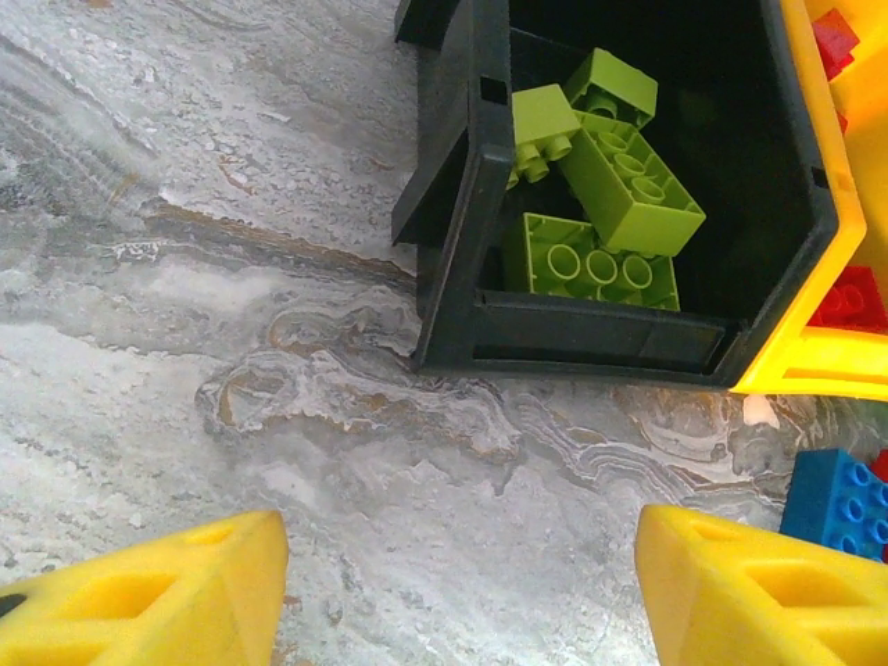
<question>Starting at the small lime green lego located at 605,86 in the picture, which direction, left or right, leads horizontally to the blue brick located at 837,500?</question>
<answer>Right.</answer>
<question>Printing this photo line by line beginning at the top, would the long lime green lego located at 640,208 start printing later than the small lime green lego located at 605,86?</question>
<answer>Yes.</answer>
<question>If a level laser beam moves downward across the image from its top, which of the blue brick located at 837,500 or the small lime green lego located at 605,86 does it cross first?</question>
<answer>The small lime green lego.</answer>
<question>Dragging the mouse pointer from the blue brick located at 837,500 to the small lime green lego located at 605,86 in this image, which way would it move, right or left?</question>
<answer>Left.</answer>
